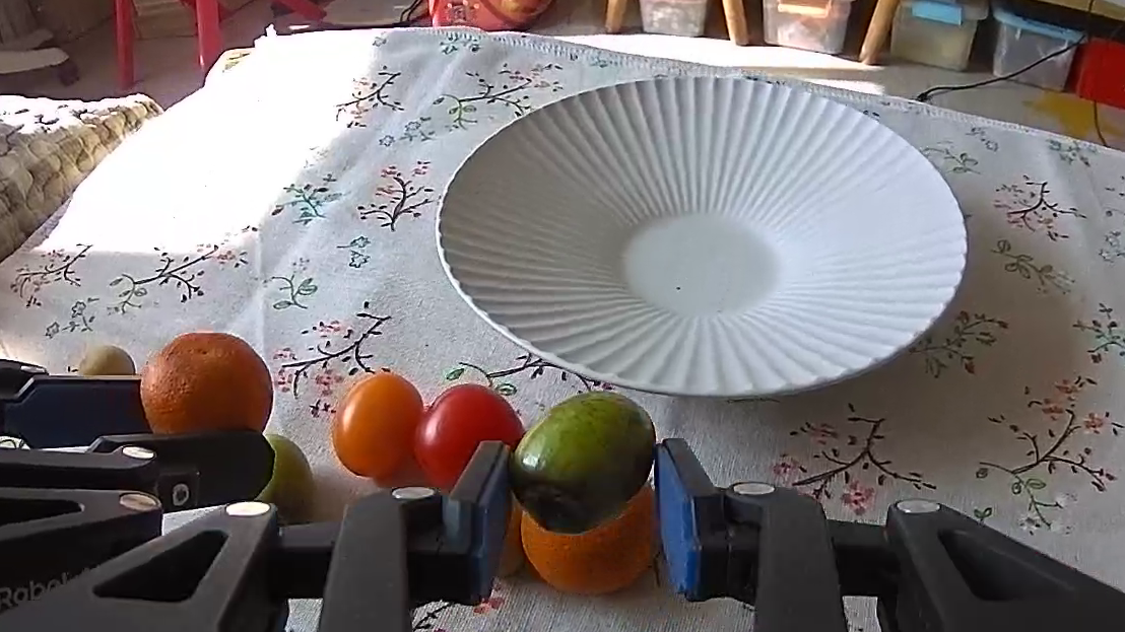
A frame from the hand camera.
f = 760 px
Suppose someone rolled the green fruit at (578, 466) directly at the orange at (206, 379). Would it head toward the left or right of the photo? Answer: left
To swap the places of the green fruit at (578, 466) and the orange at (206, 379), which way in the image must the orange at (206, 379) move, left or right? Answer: right
